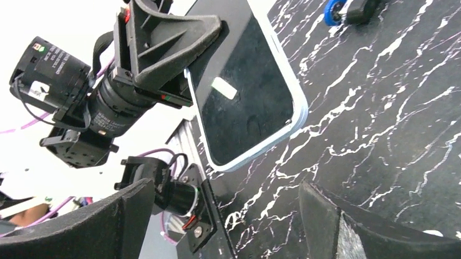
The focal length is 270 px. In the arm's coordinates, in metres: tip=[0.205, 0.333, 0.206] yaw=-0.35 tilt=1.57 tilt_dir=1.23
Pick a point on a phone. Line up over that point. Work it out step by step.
Phone: pixel (247, 92)
Where the gripper would land: (381, 257)
Offset right in the picture ≈ 0.026 m (as if seen from straight overhead; perspective puts the point's pixel left of the landing spot)
Offset up in the picture ≈ 0.052 m
Picture right, in the arm's axes = (cos(yaw), sin(yaw)) = (cos(-0.35), sin(-0.35)) = (0.939, -0.343)
Picture up, in the arm's axes = (-sin(yaw), cos(yaw)) = (0.343, 0.939)
Move = offset right × picture right + offset up × picture up = 0.026 × (0.939, -0.343) + 0.052 × (0.343, 0.939) = (0.042, 0.040) m
Goal = tip + move = (0.205, 0.333) + (0.042, 0.040) = (0.247, 0.373) m
Distance to move = √(0.042² + 0.040²) = 0.058 m
Lined up already (within 0.02 m)? 0.058 ≥ 0.02, so no
